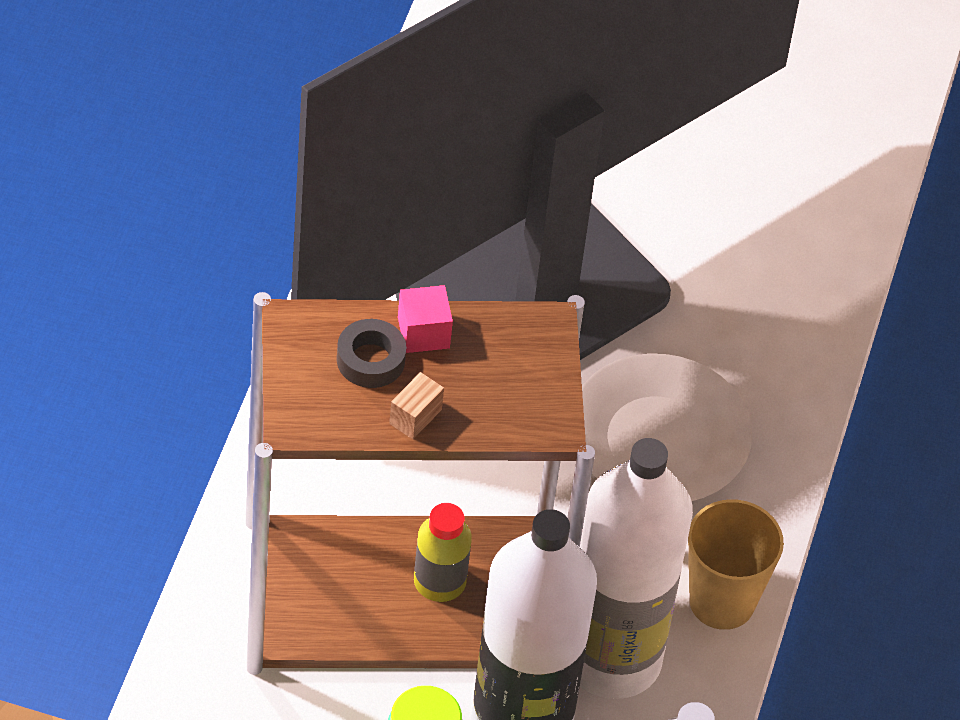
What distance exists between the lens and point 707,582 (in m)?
3.371

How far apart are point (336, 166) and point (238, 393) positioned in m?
1.195

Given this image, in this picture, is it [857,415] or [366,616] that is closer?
[366,616]

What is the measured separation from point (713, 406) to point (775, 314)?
0.133 metres

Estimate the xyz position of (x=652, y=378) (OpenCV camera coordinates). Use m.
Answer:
(0.158, 0.017, 3.579)

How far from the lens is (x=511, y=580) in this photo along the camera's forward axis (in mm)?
3149

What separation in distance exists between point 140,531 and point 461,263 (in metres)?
0.783

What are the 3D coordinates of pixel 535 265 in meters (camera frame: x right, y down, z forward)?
(0.050, -0.086, 3.543)

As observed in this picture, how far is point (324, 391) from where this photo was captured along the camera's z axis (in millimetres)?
3152

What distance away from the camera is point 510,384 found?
316.9cm

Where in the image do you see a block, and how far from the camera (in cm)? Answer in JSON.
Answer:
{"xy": [416, 405], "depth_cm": 311.2}

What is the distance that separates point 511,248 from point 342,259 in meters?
0.343

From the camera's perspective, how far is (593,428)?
354.2 cm

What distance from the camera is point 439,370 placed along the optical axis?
10.407 ft

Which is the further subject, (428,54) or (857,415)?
(857,415)

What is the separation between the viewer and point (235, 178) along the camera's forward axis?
15.044 feet

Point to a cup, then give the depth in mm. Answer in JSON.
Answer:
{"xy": [731, 561], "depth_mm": 3452}

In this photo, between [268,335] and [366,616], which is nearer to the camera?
[268,335]

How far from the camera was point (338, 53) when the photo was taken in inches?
185.43
